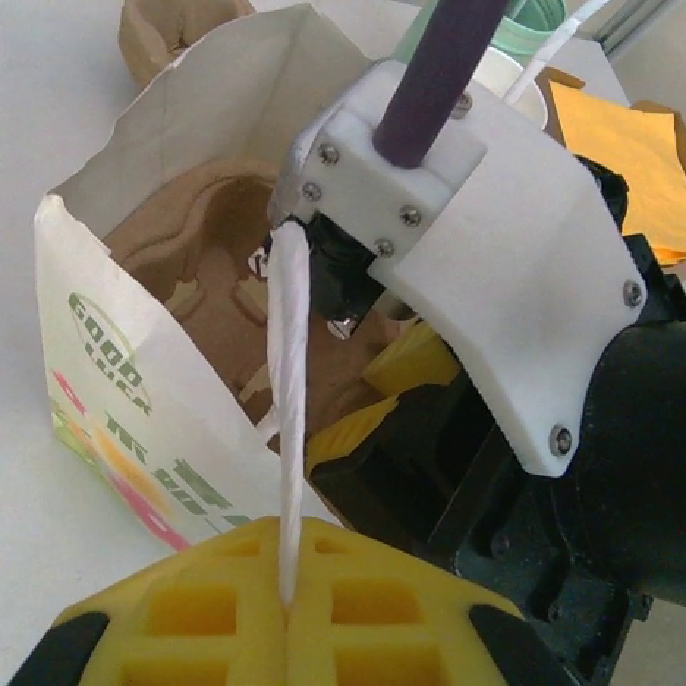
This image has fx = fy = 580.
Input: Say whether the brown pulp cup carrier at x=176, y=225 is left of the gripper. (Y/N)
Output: Y.
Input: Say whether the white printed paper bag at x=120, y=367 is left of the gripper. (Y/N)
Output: Y.
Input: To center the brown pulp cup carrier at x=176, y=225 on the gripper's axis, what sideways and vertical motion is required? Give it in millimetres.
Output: It's 37 millimetres to the left and 20 millimetres up in the gripper's frame.
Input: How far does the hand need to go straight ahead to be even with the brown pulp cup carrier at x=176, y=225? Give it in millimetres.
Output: That'd be 123 millimetres.
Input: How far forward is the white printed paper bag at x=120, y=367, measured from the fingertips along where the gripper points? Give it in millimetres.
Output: 62 millimetres more.
